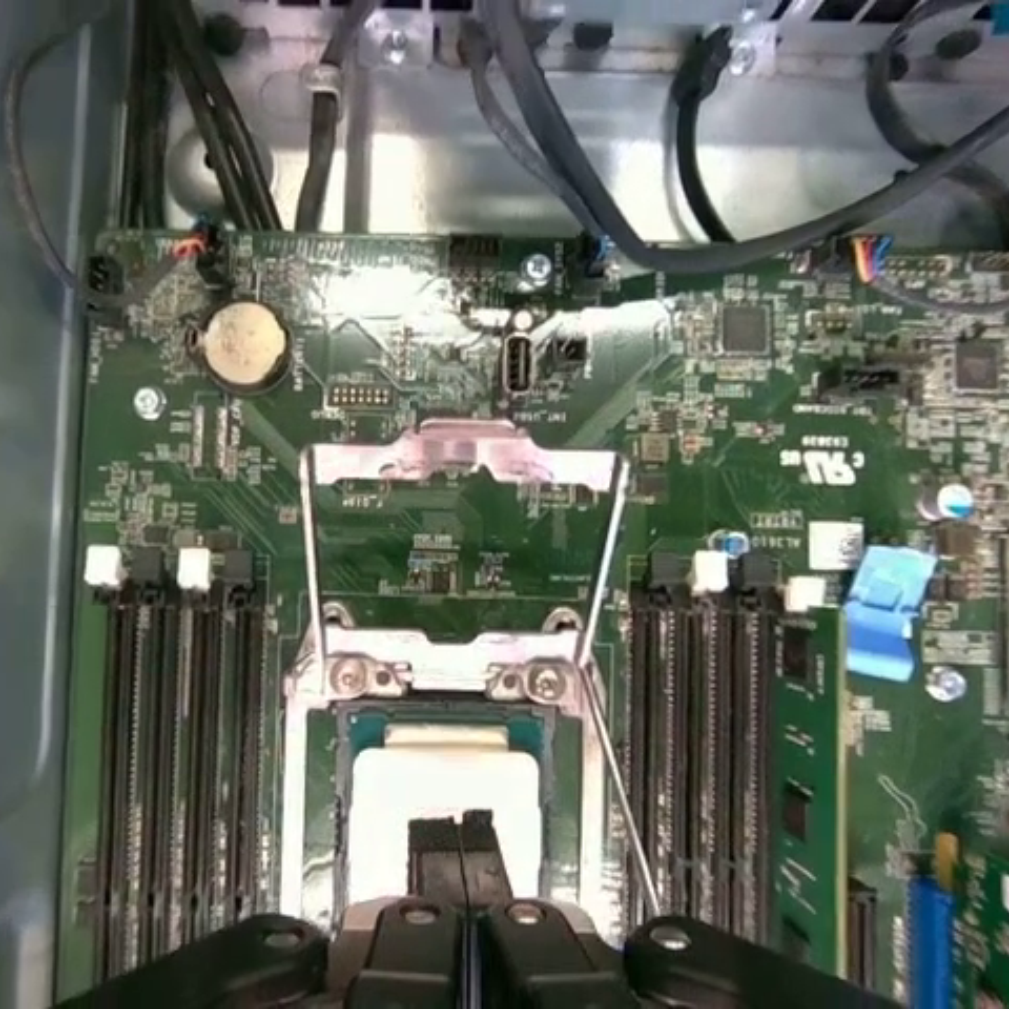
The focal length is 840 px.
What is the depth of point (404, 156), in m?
0.223
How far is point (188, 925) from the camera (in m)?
0.193
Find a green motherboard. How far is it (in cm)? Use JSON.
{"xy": [785, 421], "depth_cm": 20.4}
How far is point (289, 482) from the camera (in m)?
0.203
